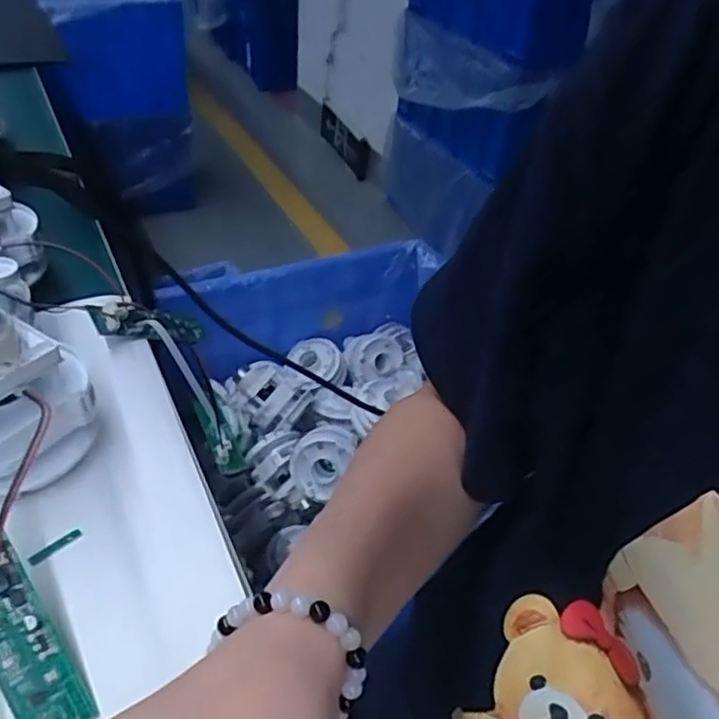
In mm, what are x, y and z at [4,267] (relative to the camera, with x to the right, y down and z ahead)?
(-174, -45, 322)

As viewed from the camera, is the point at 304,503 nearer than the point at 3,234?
No

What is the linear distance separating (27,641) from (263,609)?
0.101 metres

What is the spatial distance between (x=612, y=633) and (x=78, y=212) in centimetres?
42.6

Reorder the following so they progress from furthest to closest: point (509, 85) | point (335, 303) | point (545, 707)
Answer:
point (509, 85) → point (335, 303) → point (545, 707)

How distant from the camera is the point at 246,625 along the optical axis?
0.182 meters

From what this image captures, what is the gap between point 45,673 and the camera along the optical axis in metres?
0.224

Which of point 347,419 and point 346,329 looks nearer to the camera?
point 347,419

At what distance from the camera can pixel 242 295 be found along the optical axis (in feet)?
2.485

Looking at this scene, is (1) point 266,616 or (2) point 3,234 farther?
(2) point 3,234

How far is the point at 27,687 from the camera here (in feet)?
0.726

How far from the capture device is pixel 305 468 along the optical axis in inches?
25.80

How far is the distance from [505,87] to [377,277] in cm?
112.5

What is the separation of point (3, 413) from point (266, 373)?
44.9cm

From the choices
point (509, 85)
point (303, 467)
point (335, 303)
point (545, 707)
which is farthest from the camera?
point (509, 85)

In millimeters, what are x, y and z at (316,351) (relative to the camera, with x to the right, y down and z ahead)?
(-53, -10, 809)

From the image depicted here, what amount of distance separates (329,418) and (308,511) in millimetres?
104

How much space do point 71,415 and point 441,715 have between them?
8.70 inches

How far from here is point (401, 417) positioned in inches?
12.91

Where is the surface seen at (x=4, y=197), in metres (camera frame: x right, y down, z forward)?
(-0.197, -0.090, 0.365)

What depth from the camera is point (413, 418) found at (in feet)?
1.059

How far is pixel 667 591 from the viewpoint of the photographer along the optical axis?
0.229 m

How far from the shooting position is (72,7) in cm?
184.8
